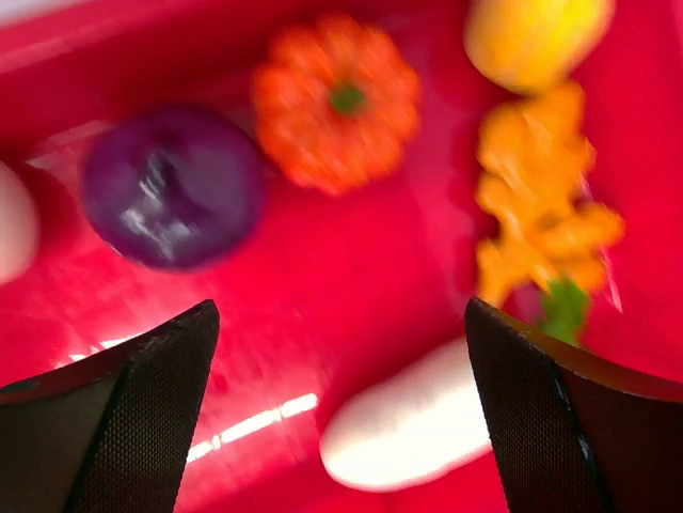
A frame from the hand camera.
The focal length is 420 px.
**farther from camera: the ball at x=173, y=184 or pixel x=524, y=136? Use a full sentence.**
Comparing how far the ball at x=173, y=184 and pixel x=524, y=136 are from the camera, the farther is pixel x=524, y=136.

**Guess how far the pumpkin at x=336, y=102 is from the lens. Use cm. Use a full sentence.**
Looking through the camera, the pumpkin at x=336, y=102 is about 18.1 centimetres away.

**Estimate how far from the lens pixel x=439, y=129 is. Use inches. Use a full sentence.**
The camera sees pixel x=439, y=129 at a depth of 9.6 inches.

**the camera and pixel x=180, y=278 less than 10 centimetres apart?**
no

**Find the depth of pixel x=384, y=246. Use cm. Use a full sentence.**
The camera sees pixel x=384, y=246 at a depth of 24.7 centimetres.

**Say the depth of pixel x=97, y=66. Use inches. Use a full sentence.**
Looking through the camera, pixel x=97, y=66 is about 6.4 inches away.

